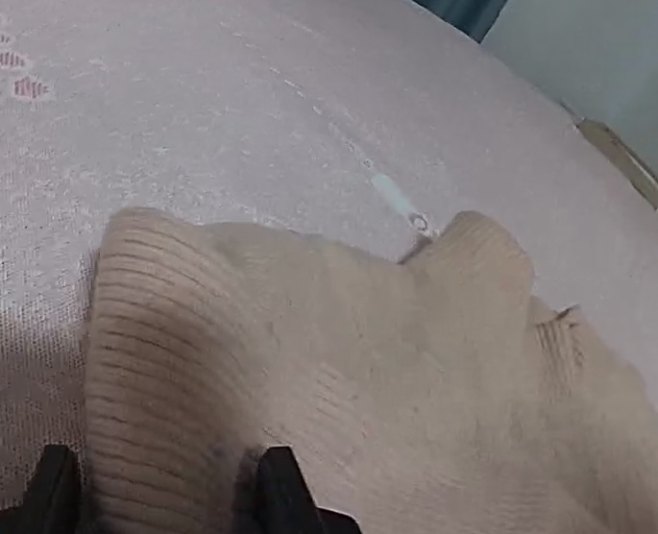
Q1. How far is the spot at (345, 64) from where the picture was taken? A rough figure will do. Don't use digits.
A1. Forty-nine centimetres

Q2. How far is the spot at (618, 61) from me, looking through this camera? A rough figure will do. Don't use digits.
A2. Two hundred six centimetres

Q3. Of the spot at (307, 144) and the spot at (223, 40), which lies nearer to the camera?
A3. The spot at (307, 144)

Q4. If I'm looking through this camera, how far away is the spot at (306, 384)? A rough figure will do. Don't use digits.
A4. Seventeen centimetres

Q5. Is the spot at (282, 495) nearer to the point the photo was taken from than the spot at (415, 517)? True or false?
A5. True

